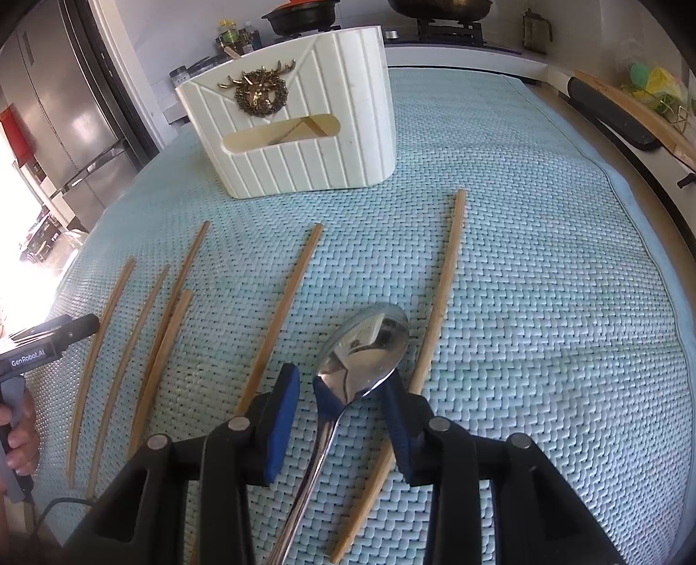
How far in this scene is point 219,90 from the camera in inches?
5.76

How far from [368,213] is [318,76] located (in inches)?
4.06

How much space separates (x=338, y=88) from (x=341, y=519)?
23.1 cm

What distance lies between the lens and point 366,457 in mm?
104

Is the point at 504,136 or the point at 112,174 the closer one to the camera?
the point at 504,136

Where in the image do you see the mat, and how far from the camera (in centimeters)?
(546, 324), 12.3 centimeters

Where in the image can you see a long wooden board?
(637, 115)

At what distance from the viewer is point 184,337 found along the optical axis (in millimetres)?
158

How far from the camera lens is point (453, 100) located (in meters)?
0.324

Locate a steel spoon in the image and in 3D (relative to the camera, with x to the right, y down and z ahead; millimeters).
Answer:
(365,346), at (8, 29, 125)

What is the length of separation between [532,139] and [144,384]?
1.407 feet

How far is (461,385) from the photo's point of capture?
0.377ft

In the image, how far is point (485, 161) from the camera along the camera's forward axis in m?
0.212

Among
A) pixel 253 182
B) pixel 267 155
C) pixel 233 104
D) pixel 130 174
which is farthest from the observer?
pixel 130 174

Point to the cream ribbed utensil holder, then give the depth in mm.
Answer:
(296, 164), 200 mm

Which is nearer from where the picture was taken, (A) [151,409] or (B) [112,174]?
(A) [151,409]

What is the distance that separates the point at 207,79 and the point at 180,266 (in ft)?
0.496

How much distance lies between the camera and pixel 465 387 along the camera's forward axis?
0.374ft

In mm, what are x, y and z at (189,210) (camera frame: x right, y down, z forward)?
(-167, -78, 255)

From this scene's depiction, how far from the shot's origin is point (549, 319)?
0.124 metres

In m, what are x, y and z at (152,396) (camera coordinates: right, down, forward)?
(-0.123, 0.071, 0.134)
